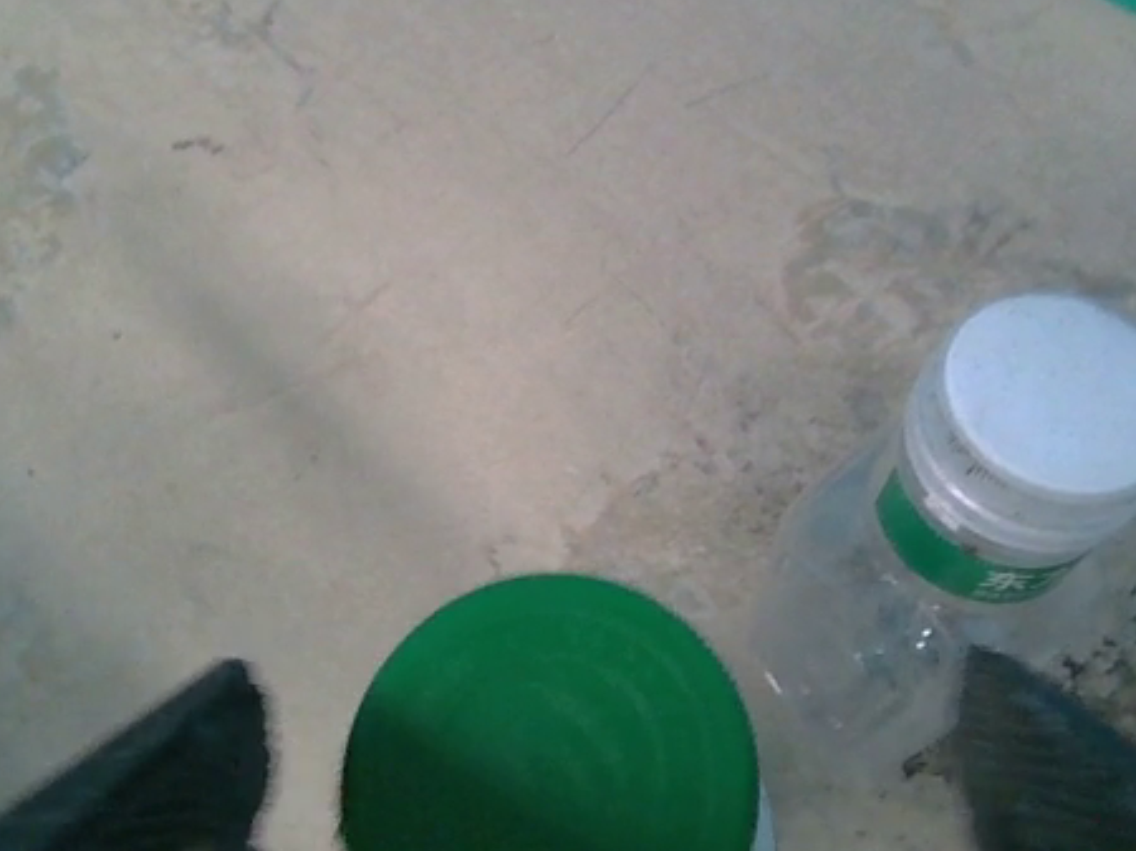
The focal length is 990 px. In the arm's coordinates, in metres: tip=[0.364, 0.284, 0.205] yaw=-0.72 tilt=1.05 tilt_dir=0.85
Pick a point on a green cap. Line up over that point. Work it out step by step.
Green cap: at (541, 675)
Spot straight below the gripper: (611, 711)
Error right in the image ≈ -0.006 m
Error up in the image ≈ 0.004 m
Image right, in the arm's axes = (cos(yaw), sin(yaw)) = (cos(-0.72), sin(-0.72)) = (0.752, -0.659)
Image up, in the arm's axes = (-sin(yaw), cos(yaw)) = (0.659, 0.752)
Move = error right × image right + error up × image up = -0.006 × (0.752, -0.659) + 0.004 × (0.659, 0.752) = (-0.002, 0.007) m
New position = tip + move = (0.364, 0.284) + (-0.002, 0.007) = (0.362, 0.291) m
Length of the move = √((-0.002)² + 0.007²) = 0.007 m
Lined up before moving (within 0.02 m)? 0.007 < 0.02, so yes
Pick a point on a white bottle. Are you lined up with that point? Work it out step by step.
White bottle: at (1041, 430)
Spot straight below the gripper: (611, 711)
Error right in the image ≈ 0.066 m
Error up in the image ≈ 0.052 m
Image right, in the arm's axes = (cos(yaw), sin(yaw)) = (cos(-0.72), sin(-0.72)) = (0.752, -0.659)
Image up, in the arm's axes = (-sin(yaw), cos(yaw)) = (0.659, 0.752)
Move = error right × image right + error up × image up = 0.066 × (0.752, -0.659) + 0.052 × (0.659, 0.752) = (0.084, -0.004) m
New position = tip + move = (0.364, 0.284) + (0.084, -0.004) = (0.448, 0.280) m
Length of the move = √(0.084² + (-0.004)²) = 0.084 m
Lined up (within 0.02 m)? 0.084 ≥ 0.02, so no
